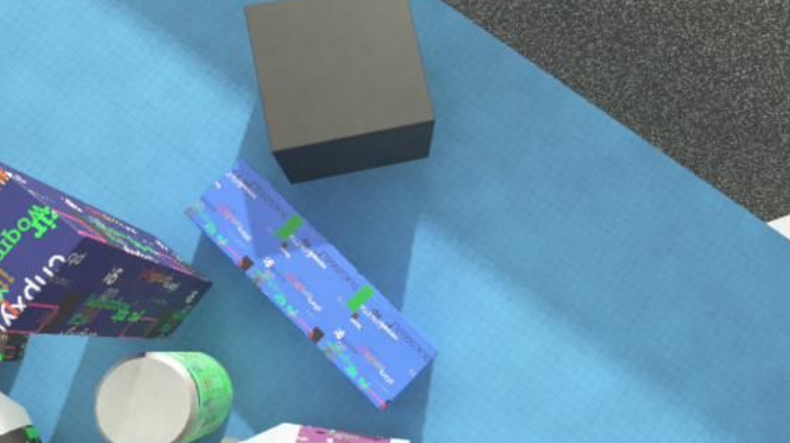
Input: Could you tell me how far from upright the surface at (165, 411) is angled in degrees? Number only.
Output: 90
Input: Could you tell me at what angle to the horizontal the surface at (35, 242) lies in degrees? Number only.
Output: 0
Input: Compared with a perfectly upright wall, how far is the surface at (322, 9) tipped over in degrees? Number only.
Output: 90
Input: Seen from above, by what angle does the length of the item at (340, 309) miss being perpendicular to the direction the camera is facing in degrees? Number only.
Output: 45
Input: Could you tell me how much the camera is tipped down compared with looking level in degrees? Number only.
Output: 79
